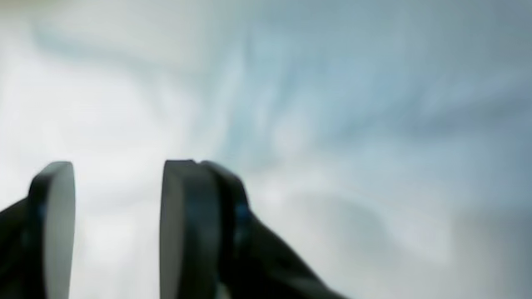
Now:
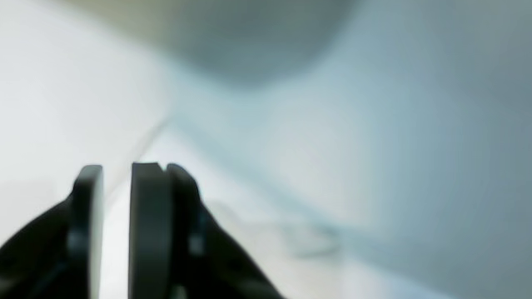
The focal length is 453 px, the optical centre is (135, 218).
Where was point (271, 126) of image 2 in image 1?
[120, 63]
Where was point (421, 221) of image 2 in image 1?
[290, 94]
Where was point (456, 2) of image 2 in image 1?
out of view
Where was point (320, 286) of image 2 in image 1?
hidden
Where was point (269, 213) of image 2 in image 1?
[142, 142]
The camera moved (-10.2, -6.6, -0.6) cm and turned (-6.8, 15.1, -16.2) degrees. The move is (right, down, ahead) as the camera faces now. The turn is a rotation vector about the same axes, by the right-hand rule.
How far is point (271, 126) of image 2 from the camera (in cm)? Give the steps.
Match in image 1: (120, 63)
Lens distortion: small
With the camera's turn undone = (120, 63) rotated by (6.8, -15.1, 16.2) degrees = (51, -21)
Disparity in x = 51 − 271 = -220 px
Pixels from centre = 51 − 135 = -84 px
Depth = (focal length × move right − pixels from centre × move ahead) / disparity = (453 × (-10.2) − (-84) × (-0.6)) / (-220) = (-4620.6 − 50.4) / (-220) = -4671 / (-220) = 21.2 cm
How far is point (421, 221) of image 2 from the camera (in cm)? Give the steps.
Match in image 1: (290, 94)
Lens distortion: small
With the camera's turn undone = (290, 94) rotated by (6.8, -15.1, 16.2) degrees = (204, 75)
Disparity in x = 204 − 421 = -217 px
Pixels from centre = 204 − 135 = 69 px
Depth = (focal length × move right − pixels from centre × move ahead) / disparity = (453 × (-10.2) − 69 × (-0.6)) / (-217) = (-4620.6 − (-41.4)) / (-217) = -4579.2 / (-217) = 21.1 cm
